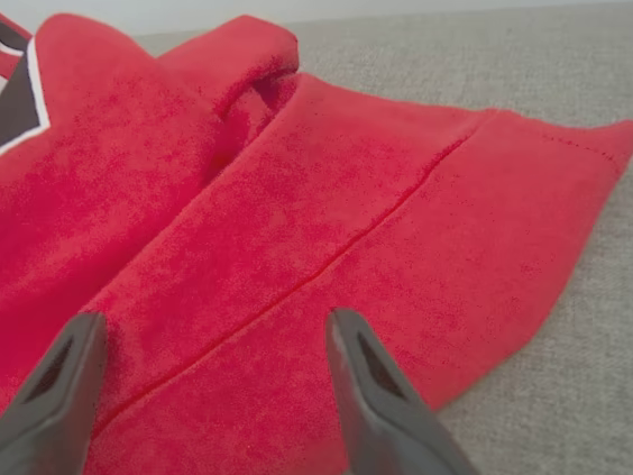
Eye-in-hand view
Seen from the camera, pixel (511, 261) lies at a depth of 14 centimetres.
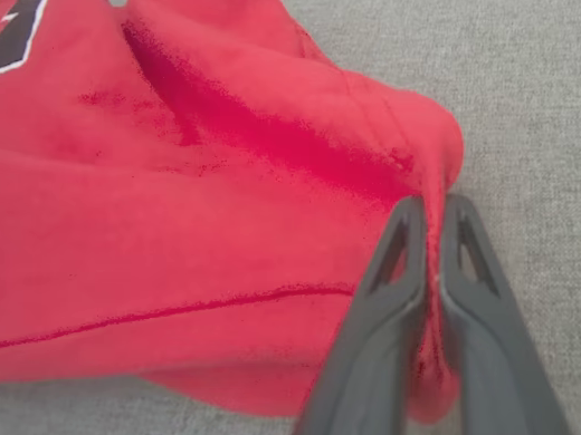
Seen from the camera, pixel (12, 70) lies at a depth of 23 centimetres.
